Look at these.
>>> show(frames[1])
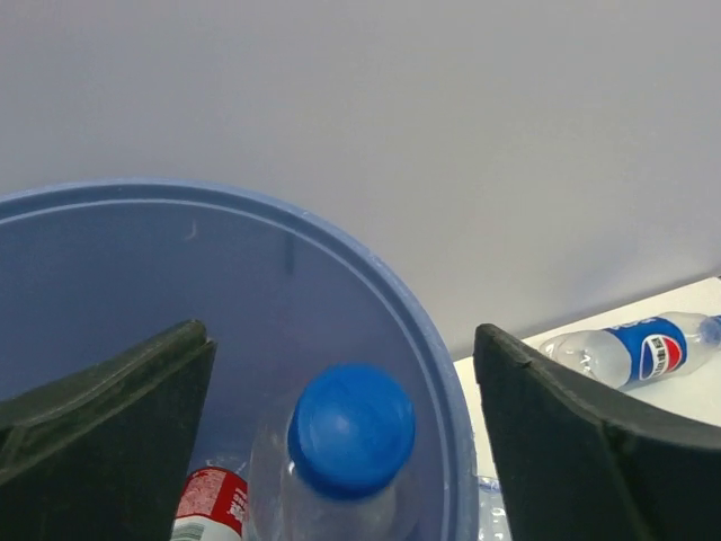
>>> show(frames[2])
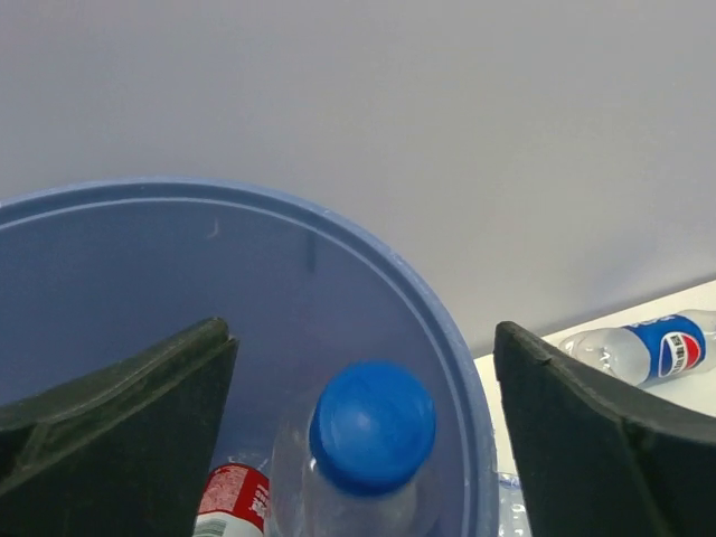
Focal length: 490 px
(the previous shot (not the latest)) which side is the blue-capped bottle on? right
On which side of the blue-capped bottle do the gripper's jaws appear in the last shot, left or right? left
